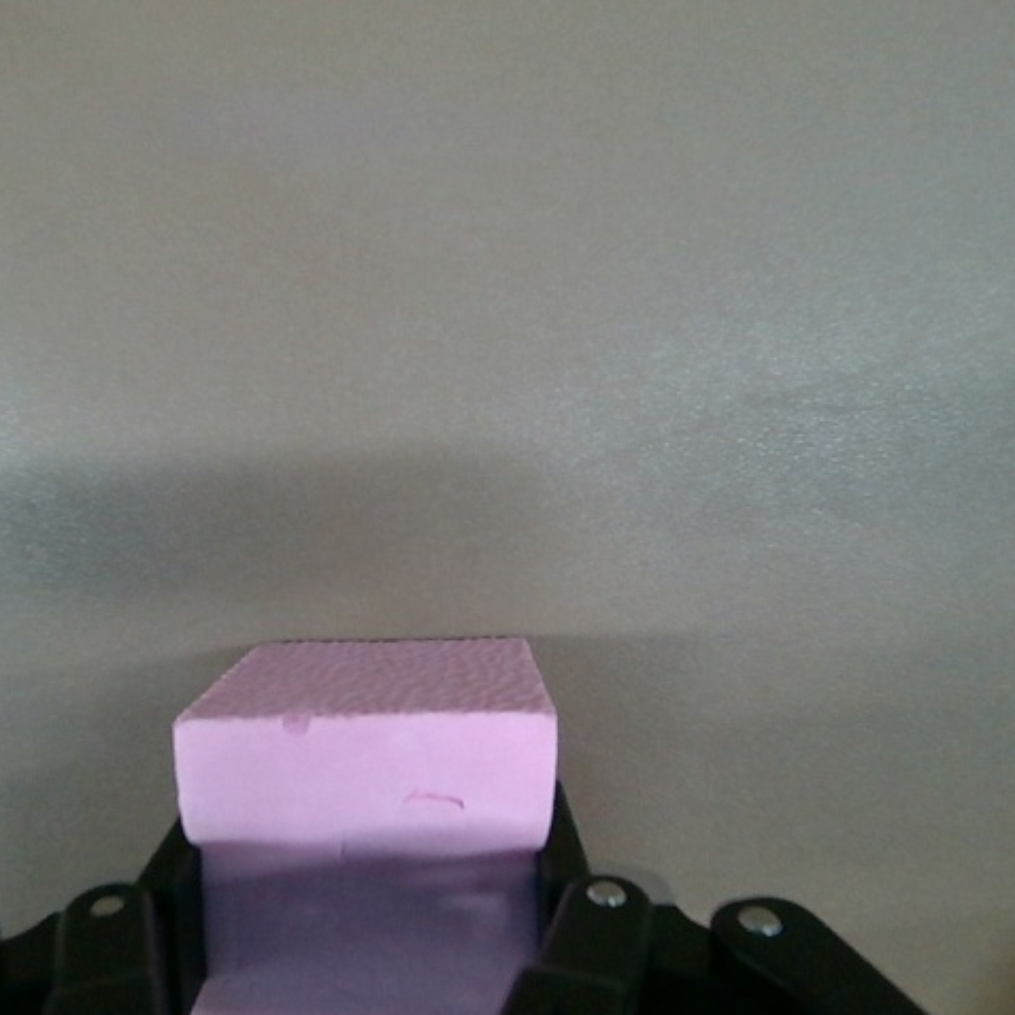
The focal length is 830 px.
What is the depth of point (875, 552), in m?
0.18
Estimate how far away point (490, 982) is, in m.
0.13
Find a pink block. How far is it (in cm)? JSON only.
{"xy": [337, 750], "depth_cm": 12.6}
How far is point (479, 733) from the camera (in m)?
0.13
